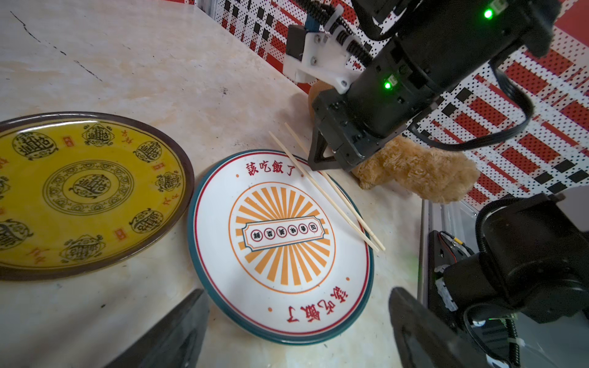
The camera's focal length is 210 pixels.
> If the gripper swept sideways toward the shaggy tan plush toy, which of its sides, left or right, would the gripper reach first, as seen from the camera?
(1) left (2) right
1
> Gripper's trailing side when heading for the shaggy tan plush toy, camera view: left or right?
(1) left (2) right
1
